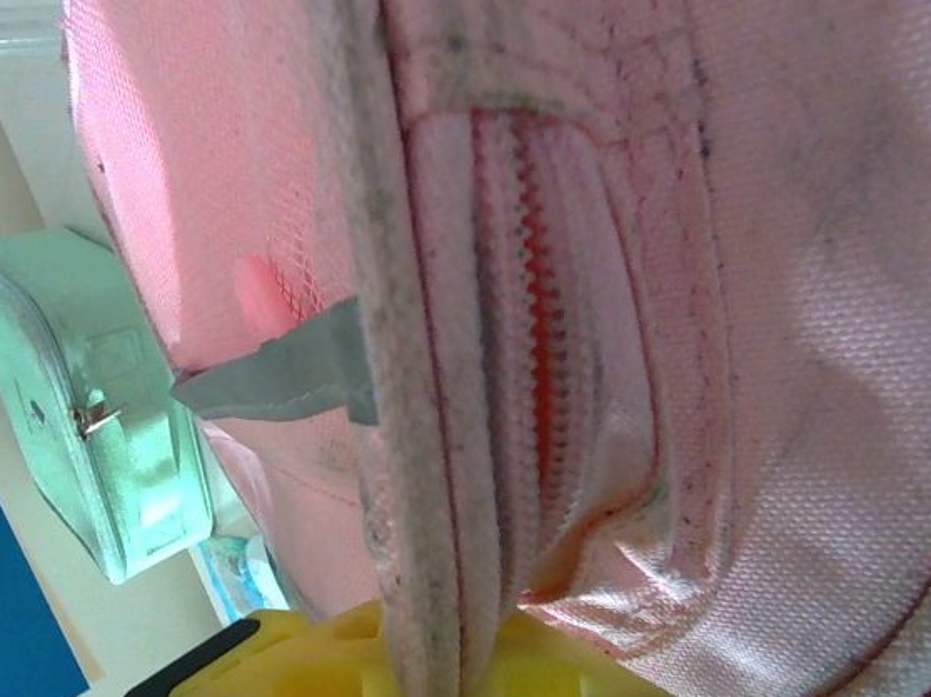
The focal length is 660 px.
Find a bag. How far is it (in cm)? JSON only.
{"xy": [77, 362], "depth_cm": 43.5}
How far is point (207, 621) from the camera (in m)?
0.74
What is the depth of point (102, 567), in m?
0.53
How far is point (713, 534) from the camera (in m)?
0.09
